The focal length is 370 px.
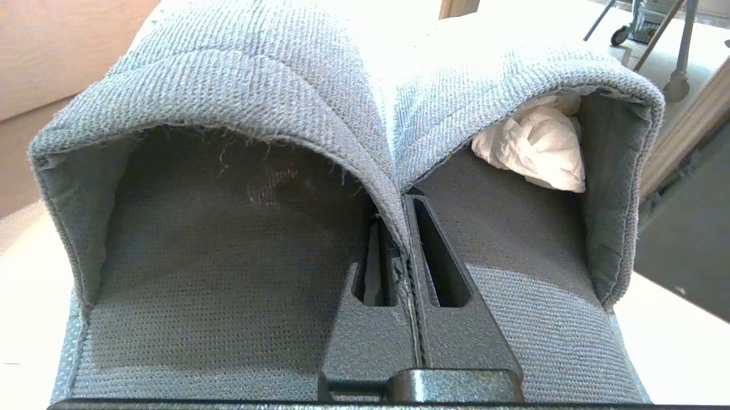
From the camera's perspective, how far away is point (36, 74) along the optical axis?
3.662ft

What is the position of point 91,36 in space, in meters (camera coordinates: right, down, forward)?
(-0.900, -0.551, 1.191)

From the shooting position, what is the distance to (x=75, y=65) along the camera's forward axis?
118.8 centimetres

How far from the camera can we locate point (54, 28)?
1102 mm

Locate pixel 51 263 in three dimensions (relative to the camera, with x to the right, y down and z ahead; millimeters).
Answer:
(-705, 133, 811)

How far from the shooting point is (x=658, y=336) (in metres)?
0.776

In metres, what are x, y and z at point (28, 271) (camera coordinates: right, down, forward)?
(-0.739, 0.147, 0.792)

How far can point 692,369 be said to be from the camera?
73.8cm

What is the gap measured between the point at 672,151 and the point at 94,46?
1786 mm

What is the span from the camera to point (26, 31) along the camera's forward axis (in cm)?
105.2

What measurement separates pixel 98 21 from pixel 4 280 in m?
0.873

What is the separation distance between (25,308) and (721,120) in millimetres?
1592

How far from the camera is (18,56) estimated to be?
1063 millimetres

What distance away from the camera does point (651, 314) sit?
0.816 m

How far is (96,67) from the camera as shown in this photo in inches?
49.04
